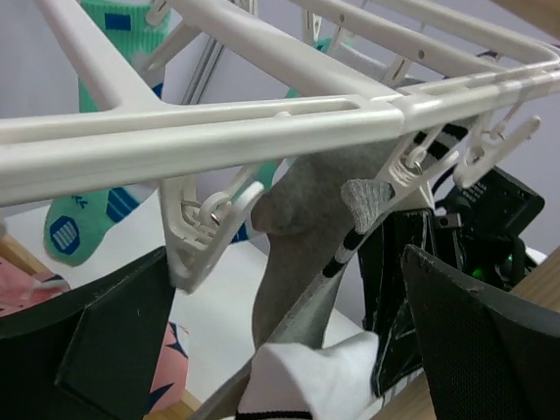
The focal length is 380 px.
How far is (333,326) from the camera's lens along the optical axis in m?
0.83

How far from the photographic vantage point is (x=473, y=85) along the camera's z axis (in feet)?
0.60

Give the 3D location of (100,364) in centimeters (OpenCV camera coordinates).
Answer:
(-4.3, 3.7, 9.2)

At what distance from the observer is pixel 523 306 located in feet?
0.28

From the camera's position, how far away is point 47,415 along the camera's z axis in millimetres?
74

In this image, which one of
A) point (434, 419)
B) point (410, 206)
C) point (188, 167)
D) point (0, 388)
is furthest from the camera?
point (410, 206)

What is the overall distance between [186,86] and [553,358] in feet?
3.03

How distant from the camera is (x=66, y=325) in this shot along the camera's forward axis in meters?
0.08

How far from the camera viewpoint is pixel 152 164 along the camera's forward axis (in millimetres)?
91

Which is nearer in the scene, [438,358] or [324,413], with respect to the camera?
[438,358]

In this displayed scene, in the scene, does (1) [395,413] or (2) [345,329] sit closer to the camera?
(1) [395,413]

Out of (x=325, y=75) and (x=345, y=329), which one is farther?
(x=345, y=329)

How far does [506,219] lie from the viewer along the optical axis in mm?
317

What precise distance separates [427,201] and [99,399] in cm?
23.7

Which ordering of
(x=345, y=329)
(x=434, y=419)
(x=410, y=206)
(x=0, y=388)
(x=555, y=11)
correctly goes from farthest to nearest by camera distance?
(x=345, y=329) → (x=410, y=206) → (x=434, y=419) → (x=555, y=11) → (x=0, y=388)

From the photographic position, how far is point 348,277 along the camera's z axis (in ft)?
2.93

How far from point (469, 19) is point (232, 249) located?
2.224 feet

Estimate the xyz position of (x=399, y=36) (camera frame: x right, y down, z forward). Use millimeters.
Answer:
(78, -113, 246)

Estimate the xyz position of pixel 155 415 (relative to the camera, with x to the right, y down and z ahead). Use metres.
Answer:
(-0.158, 0.261, 0.484)

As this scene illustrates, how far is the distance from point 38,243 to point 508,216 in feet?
2.15

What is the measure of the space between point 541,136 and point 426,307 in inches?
28.44

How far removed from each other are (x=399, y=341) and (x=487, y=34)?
0.23 metres

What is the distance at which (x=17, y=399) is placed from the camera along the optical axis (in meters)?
0.07
